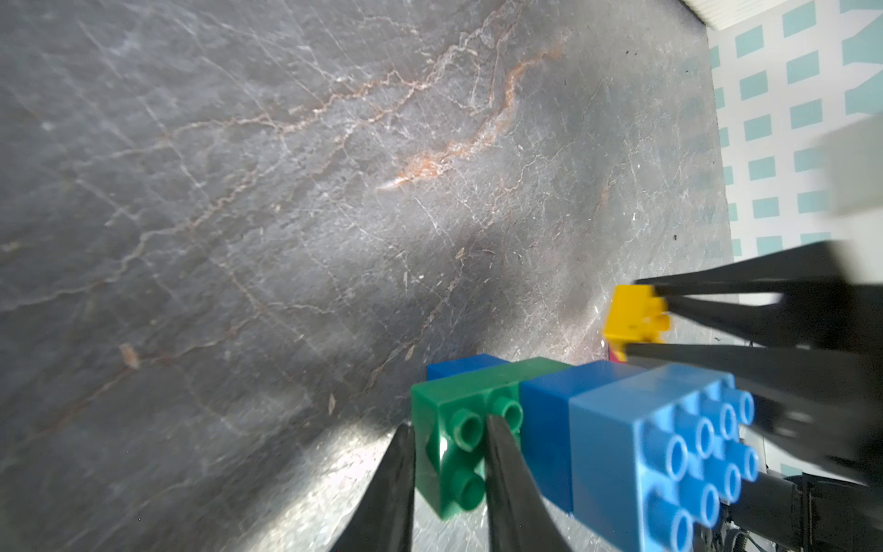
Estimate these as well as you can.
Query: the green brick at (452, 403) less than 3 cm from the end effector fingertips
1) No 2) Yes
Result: 2)
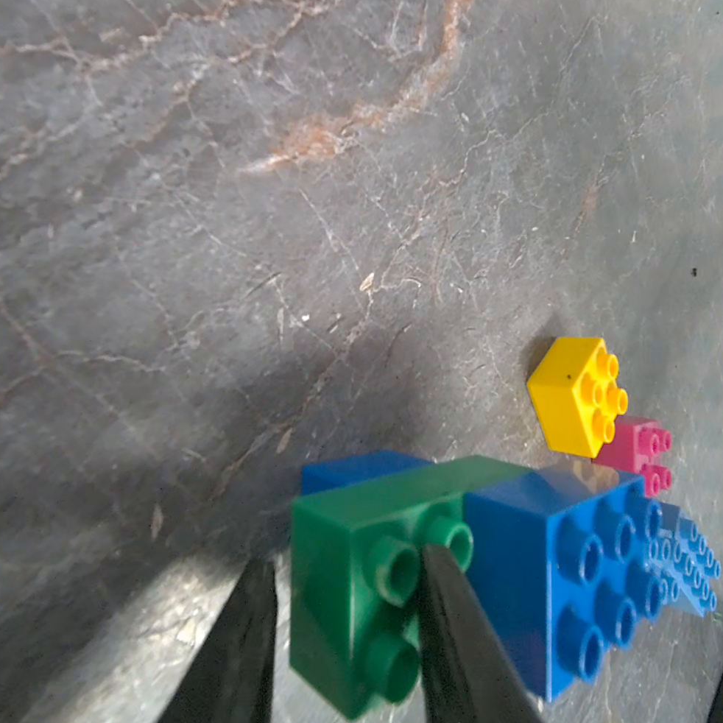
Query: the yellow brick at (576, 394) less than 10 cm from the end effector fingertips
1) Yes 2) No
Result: 2)
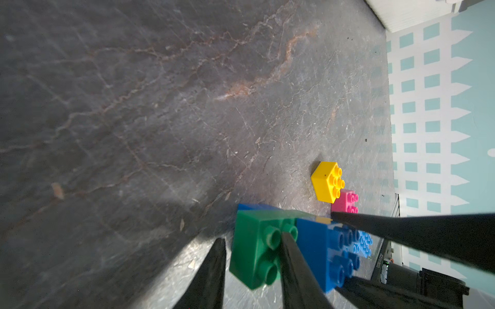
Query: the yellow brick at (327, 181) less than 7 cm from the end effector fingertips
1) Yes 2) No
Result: 2)
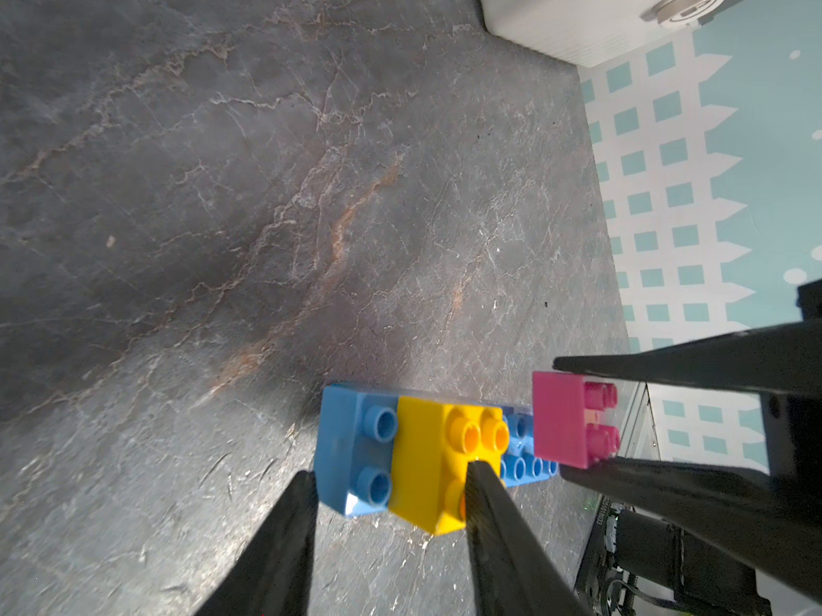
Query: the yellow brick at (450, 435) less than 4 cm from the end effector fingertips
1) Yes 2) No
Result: 1)
